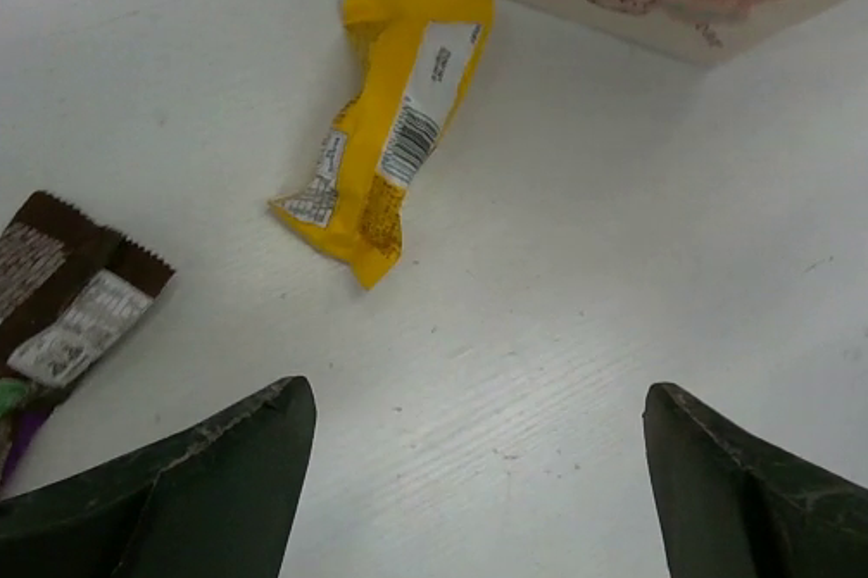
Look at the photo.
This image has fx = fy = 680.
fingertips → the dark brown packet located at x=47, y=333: 17.2 centimetres
